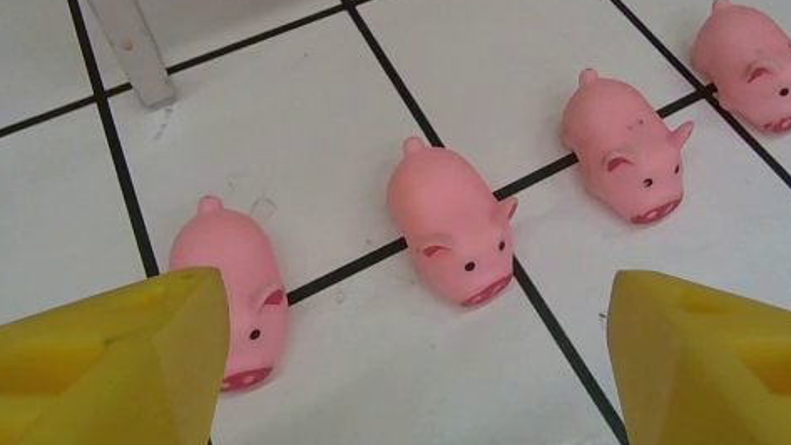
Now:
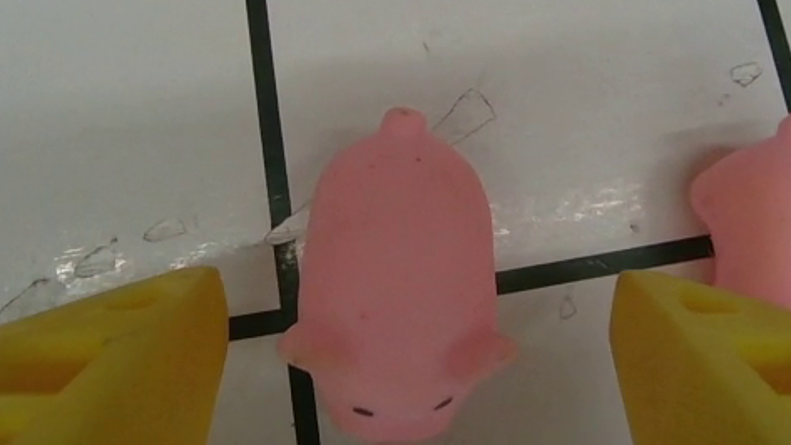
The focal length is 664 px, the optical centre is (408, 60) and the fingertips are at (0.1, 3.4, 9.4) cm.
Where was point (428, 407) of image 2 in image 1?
[246, 336]
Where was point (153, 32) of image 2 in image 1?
[66, 217]
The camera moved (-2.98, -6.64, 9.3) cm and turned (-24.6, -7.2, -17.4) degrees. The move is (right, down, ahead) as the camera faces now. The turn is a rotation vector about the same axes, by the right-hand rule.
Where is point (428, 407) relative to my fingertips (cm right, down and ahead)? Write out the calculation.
Match in image 1: (246, 336)
Lens distortion: small
Without the rotation = (246, 336) rotated by (24.6, 7.2, 17.4) degrees = (313, -5)
Disparity in y = -5 - 407 = -412 px
Pixels from centre = -5 - 60 = -65 px
Depth = (focal length * move down - pixels from centre * move ahead) / disparity = (664 * (-6.64) - (-65) * 9.3) / (-412) = (-4408.96 - (-604.5)) / (-412) = -3804.46 / (-412) = 9.2 cm
Right of the camera = (x - centre x) * depth / focal length = (428 - 408) * 9.2 / 664 = 0.3 cm
Down from the camera = (y - centre y) * depth / focal length = (407 - 60) * 9.2 / 664 = 4.8 cm
From the fingertips = (right, down, depth) - fingertips = (0.3, 4.8, 9.2) - (0.1, 3.4, 9.4) = (0.2, 1.4, -0.2) cm
Would closing now pinch that exact spot? maybe
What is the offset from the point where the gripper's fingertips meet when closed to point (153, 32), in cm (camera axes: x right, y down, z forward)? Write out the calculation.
Match in image 1: (66, 217)
Lens distortion: small
Without the rotation = (66, 217) rotated by (24.6, 7.2, 17.4) degrees = (172, -164)
Disparity in y = -164 - 32 = -196 px
Pixels from centre = -164 - 60 = -224 px
Depth = (focal length * move down - pixels from centre * move ahead) / disparity = (664 * (-6.64) - (-224) * 9.3) / (-196) = (-4408.96 - (-2083.2)) / (-196) = -2325.76 / (-196) = 11.9 cm
Right of the camera = (x - centre x) * depth / focal length = (153 - 408) * 11.9 / 664 = -4.6 cm
Down from the camera = (y - centre y) * depth / focal length = (32 - 60) * 11.9 / 664 = -0.5 cm
From the fingertips = (right, down, depth) - fingertips = (-4.6, -0.5, 11.9) - (0.1, 3.4, 9.4) = (-4.7, -3.9, 2.5) cm
Would closing now pinch that exact spot? no
